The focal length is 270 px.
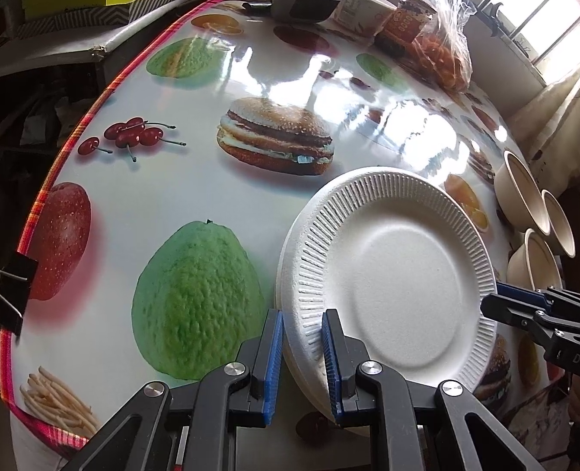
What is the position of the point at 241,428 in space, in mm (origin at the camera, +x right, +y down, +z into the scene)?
(-27, 103, 113)

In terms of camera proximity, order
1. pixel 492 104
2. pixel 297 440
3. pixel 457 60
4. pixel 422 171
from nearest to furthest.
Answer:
pixel 297 440 < pixel 422 171 < pixel 457 60 < pixel 492 104

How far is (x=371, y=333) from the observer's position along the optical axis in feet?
0.453

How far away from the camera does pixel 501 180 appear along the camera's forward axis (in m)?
0.260

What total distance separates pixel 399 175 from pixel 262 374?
0.495 feet

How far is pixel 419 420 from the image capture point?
6.1 cm

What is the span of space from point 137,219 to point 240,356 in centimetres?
10.8

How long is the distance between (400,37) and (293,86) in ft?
0.997

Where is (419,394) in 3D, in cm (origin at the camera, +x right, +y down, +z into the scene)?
(4.1, 5.1, 6.6)

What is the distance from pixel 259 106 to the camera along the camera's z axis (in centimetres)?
21.0

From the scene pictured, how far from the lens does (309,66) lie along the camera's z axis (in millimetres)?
265

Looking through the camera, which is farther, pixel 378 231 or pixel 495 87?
pixel 495 87

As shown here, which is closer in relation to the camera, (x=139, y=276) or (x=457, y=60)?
(x=139, y=276)

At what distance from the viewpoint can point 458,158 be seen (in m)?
0.289

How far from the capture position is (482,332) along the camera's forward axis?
15.4 cm

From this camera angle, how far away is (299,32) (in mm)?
308

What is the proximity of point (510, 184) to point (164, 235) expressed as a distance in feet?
1.186

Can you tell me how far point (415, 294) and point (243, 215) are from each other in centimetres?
12.3

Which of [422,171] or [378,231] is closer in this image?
[378,231]

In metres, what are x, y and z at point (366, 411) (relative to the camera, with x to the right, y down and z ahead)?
(0.022, 0.051, 0.063)

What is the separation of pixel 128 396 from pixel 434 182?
31.0cm

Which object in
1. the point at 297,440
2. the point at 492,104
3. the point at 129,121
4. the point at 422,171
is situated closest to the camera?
the point at 297,440

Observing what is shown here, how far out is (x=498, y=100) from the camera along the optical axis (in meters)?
0.598
